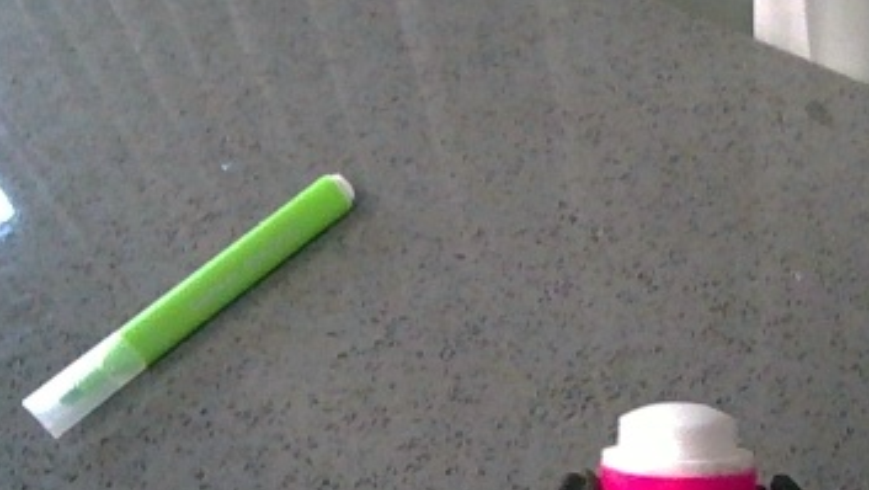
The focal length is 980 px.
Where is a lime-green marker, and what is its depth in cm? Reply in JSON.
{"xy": [237, 269], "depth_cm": 34.6}
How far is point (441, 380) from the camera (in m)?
0.311
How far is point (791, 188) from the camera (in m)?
0.355
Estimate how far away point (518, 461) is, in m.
0.287
